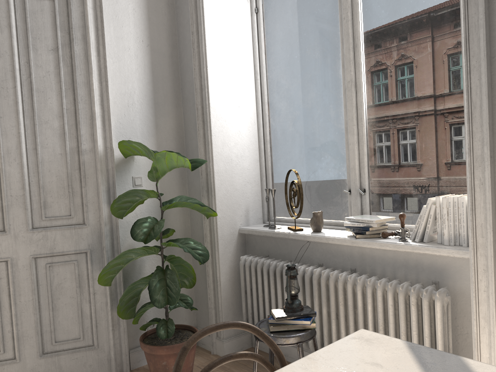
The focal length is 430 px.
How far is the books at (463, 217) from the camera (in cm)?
217.5
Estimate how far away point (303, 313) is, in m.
2.334
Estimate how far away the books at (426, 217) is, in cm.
230.0
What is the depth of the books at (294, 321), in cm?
235.0
